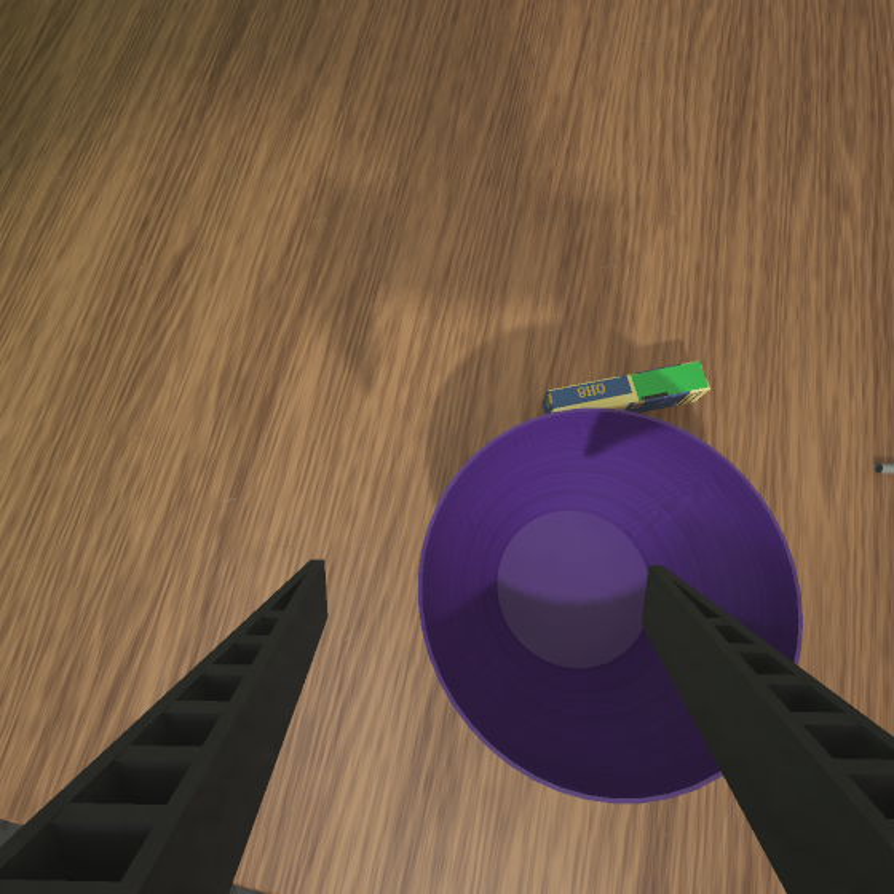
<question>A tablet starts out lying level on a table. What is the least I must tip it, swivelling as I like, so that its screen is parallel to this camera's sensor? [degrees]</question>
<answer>15</answer>
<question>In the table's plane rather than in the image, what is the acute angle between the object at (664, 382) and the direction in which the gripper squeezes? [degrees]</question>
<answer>12</answer>
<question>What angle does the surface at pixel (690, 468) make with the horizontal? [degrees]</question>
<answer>68</answer>
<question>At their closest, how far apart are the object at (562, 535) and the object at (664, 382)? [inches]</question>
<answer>0.9</answer>
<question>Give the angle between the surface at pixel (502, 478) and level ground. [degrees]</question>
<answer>62</answer>
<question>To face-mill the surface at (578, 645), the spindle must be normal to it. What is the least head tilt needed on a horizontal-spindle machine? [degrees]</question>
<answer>90</answer>
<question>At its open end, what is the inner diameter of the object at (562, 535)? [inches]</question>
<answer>4.6</answer>
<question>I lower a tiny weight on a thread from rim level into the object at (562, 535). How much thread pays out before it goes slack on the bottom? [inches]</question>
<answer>2.0</answer>
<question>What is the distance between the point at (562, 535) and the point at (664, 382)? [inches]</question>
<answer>3.1</answer>
